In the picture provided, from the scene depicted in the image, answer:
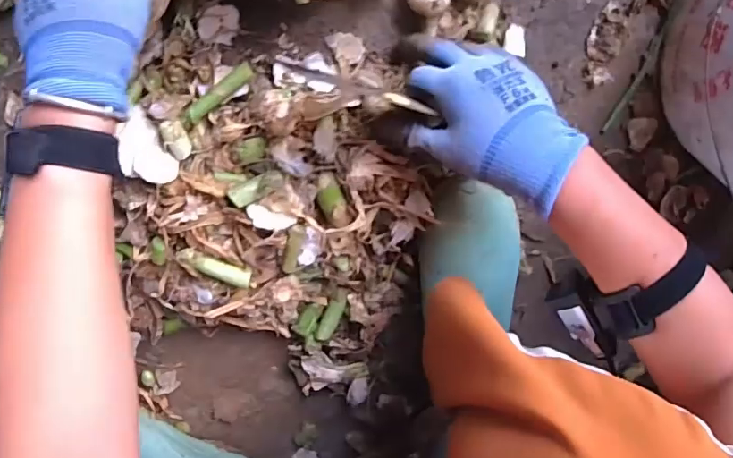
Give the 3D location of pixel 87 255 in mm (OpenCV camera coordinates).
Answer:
(-139, 16, 251)

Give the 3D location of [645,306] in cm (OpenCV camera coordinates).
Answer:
(18.4, 5.4, 32.5)

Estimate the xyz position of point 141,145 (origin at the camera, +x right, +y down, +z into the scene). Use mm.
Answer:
(-180, -66, 412)

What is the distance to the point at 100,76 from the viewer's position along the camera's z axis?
25.4 cm

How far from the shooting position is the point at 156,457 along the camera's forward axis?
0.567 meters

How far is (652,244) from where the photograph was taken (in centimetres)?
32.0

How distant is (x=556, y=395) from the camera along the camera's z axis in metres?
0.257

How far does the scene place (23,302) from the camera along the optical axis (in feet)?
0.760

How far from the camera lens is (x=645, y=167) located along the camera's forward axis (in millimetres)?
533

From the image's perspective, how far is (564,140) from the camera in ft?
1.132

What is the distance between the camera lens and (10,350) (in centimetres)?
22.7

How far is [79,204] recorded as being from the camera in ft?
0.806
